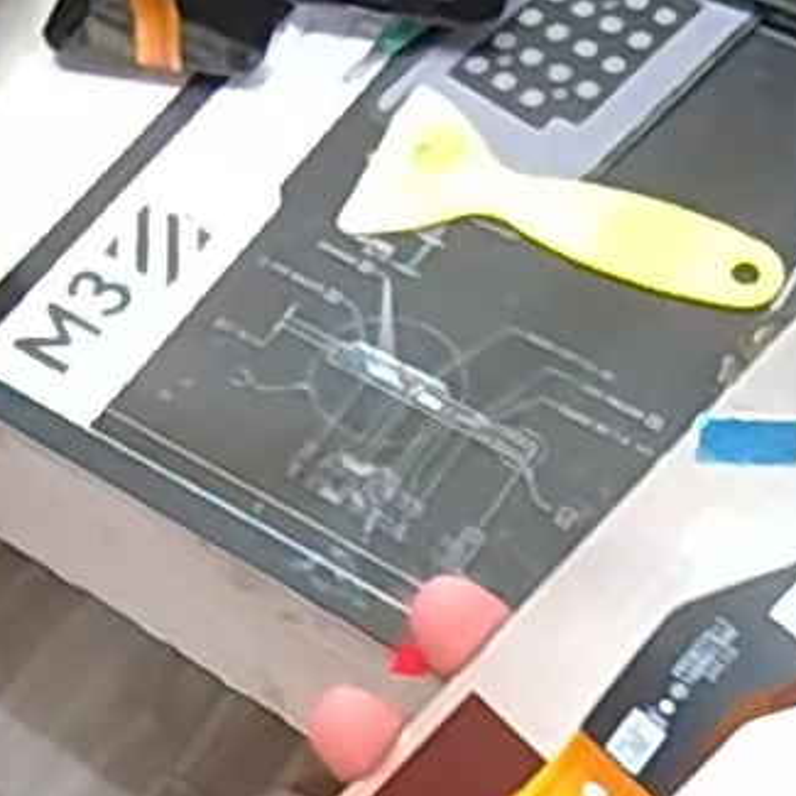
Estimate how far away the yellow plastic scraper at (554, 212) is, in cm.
44.3
